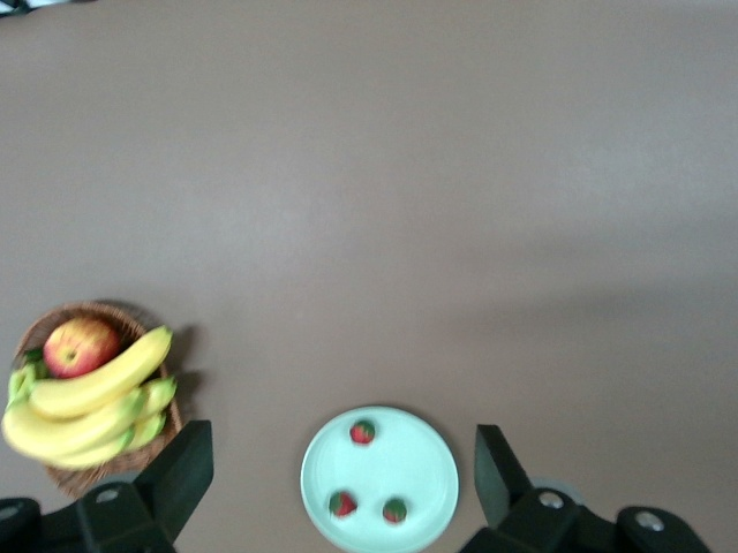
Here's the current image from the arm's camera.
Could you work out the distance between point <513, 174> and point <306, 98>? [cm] 26.5cm
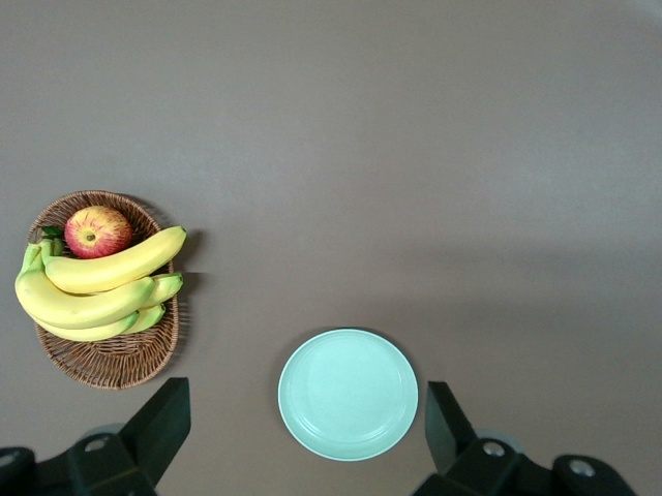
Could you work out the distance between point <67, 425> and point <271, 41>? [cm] 64.3cm
